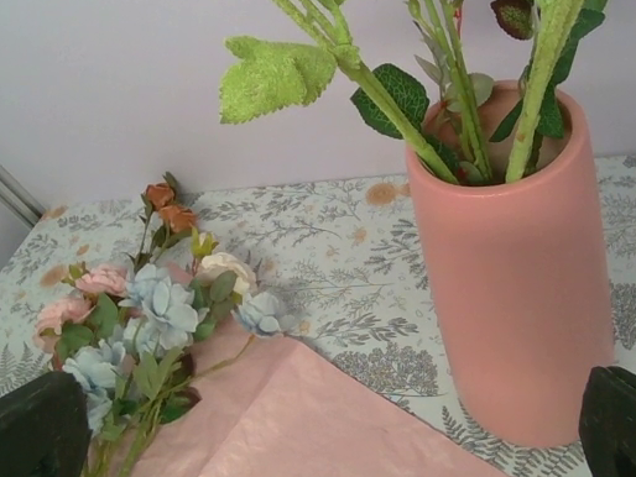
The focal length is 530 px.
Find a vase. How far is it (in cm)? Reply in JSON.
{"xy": [514, 247], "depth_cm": 25.7}
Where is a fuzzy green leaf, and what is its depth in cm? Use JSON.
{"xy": [281, 74], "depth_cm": 18.6}
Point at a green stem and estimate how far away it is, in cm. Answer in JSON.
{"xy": [360, 74], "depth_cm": 22.8}
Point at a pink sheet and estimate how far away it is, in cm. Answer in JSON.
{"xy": [288, 435], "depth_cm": 48.3}
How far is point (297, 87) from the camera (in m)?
0.189
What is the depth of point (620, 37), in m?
0.494
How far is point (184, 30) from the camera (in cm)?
59.2
